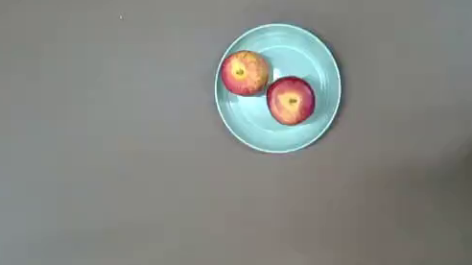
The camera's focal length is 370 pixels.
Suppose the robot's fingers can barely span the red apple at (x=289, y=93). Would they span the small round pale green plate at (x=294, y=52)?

No.

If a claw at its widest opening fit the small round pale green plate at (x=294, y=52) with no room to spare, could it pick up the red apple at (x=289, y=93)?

Yes.

